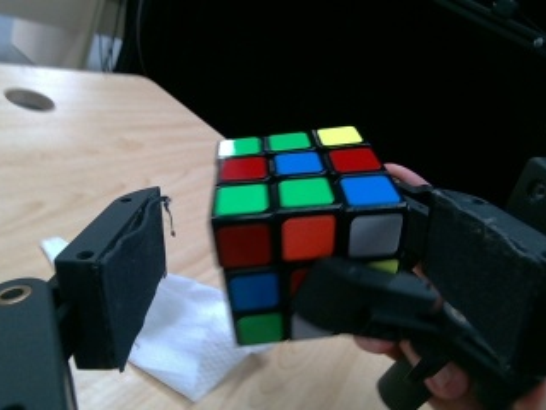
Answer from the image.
(1) Are the camera and the point at (420,228) separated by more than 40 cm?
Solution: No
(2) Tell me how far into the scene the white tissue near (186,333) sits, measured from the camera. Answer in cm. Just the number.
Solution: 25.5
(3) which of the point at (154,140) and the cube near (306,231) does the camera see from farther away
Solution: point at (154,140)
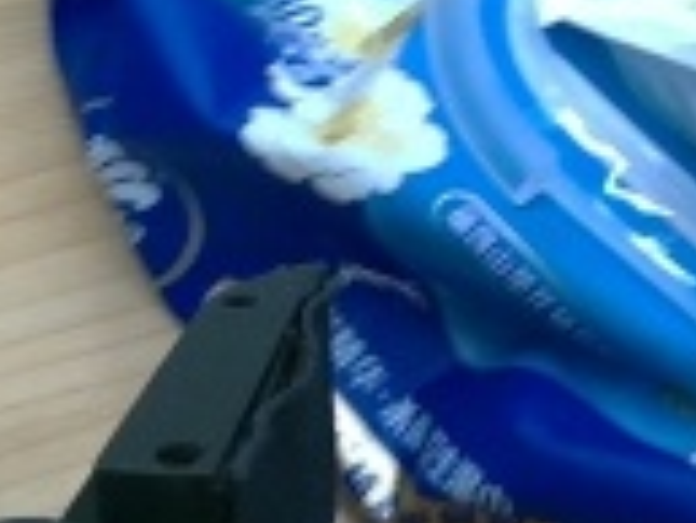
(4) Are the camera and the point at (159,51) separated by more than 40 cm?
Solution: No
(5) Tell me how far into the scene the point at (660,218) sits, measured from the camera. Answer in cm. Just the number.
Solution: 13.5
(6) which of the point at (482,450) and the point at (56,142) does the camera see from farther away
Solution: point at (56,142)
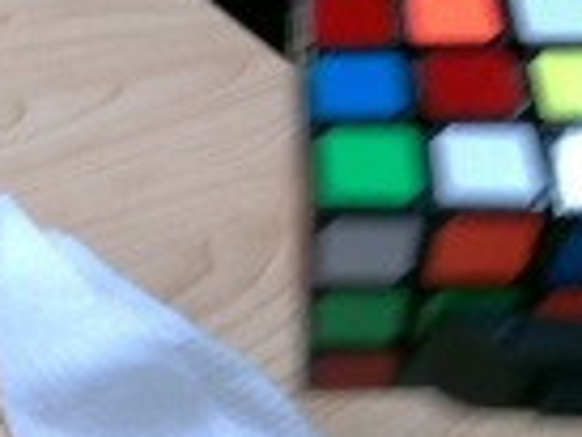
(7) Are the camera and the crumpled white tissue near (163,417) separated by more than 40 cm?
Solution: No
(8) Tell me how far into the scene the point at (456,40) sits, measured from the camera. Answer in cm. Just the number.
Solution: 17.5
(9) which of the point at (150,243) and the point at (180,36) does the camera see from farther away
Solution: point at (180,36)
